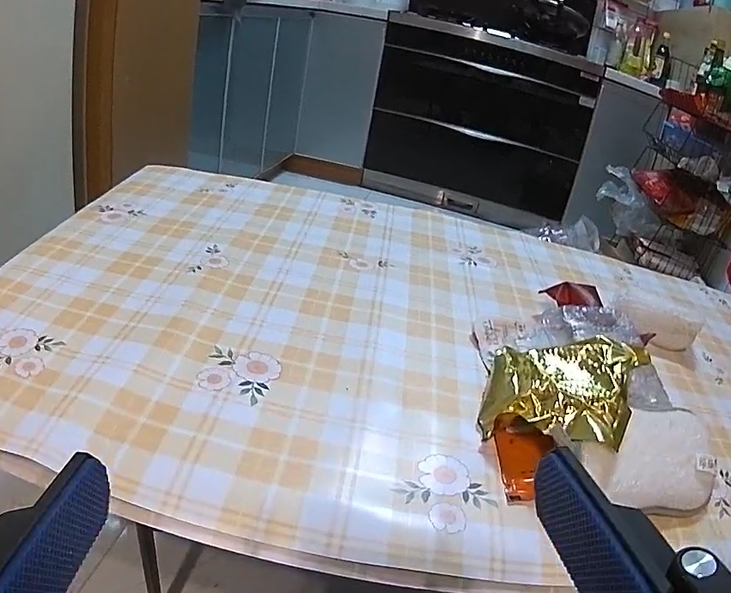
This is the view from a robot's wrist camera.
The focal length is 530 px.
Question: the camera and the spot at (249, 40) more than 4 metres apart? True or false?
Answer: False.

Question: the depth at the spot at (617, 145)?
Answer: 1.9 metres.

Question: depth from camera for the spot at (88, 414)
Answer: 0.3 metres.

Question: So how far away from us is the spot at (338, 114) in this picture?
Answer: 2.2 metres.

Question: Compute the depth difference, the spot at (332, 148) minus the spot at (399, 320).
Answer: 1.7 metres.

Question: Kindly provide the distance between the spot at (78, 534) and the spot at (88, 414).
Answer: 0.3 metres.

